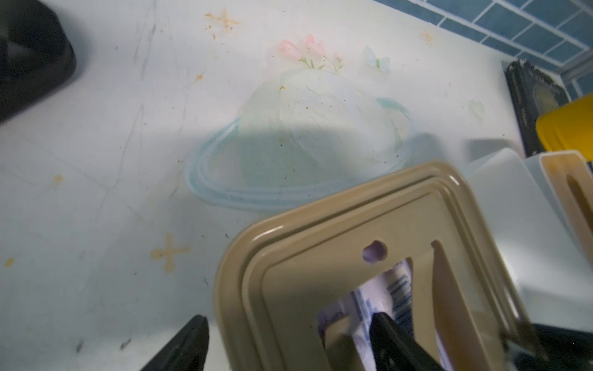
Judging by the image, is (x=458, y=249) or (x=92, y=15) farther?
(x=92, y=15)

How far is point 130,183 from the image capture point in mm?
147

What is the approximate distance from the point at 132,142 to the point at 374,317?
187 mm

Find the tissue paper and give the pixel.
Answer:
(397, 286)

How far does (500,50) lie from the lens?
0.418m

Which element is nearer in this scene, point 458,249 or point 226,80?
point 458,249

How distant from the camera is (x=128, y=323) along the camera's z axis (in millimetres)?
127

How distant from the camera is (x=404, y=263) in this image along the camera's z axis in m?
0.104

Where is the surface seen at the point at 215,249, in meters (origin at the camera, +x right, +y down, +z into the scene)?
(-0.054, 0.035, 0.153)

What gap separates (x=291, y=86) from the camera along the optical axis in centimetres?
21.8

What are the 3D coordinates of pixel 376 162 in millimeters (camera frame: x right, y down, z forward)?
(95, -37, 229)

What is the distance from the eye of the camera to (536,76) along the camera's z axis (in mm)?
388

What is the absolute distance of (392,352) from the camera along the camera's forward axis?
74 millimetres

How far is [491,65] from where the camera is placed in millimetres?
386

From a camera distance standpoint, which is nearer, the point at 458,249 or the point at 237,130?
the point at 458,249

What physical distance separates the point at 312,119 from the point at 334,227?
150 millimetres

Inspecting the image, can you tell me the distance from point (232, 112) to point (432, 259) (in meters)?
0.181

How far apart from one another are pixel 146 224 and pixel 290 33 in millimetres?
238
